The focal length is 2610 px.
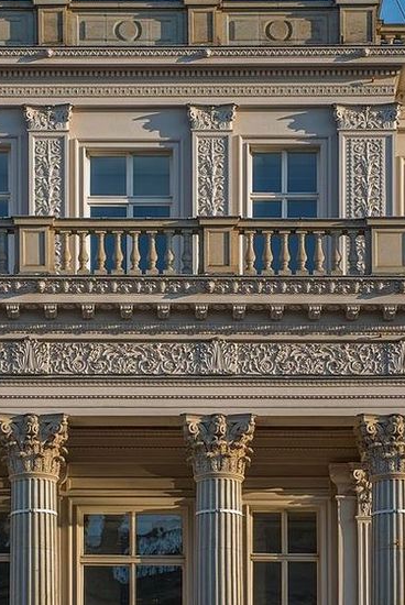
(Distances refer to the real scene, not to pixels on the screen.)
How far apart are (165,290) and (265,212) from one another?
14.6ft

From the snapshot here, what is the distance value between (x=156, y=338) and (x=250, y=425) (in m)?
1.88

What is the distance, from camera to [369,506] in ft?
135

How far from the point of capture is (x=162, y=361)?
3842 cm

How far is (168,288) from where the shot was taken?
125 feet

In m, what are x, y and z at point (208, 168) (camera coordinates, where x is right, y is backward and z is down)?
(0.10, -41.94, -2.15)

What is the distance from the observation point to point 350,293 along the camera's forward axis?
125 feet

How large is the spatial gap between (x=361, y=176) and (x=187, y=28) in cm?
369

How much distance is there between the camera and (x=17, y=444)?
38154mm

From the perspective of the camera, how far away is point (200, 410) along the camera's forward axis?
3835cm

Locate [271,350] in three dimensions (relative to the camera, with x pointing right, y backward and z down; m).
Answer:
(1.01, -38.40, 0.70)

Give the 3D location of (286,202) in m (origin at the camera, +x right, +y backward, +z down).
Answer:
(1.36, -42.14, -1.60)

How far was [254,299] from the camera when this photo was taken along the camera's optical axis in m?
38.1

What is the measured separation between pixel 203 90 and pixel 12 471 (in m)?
7.49

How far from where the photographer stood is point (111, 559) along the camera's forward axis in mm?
42094

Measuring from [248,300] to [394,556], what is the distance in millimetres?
4290

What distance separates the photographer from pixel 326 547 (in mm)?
42085

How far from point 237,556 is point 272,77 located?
8.30 meters
